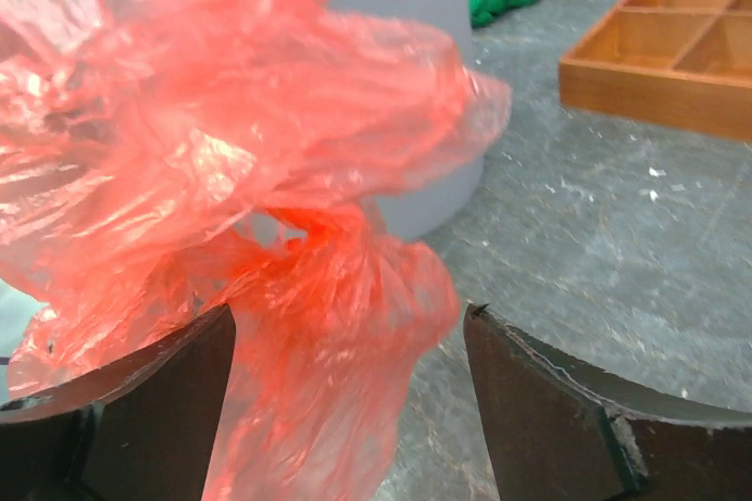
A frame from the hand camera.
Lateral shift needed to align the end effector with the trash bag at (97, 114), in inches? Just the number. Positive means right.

-2.4

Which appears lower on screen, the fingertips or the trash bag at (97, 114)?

the fingertips

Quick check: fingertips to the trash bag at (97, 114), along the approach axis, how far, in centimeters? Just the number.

1.8

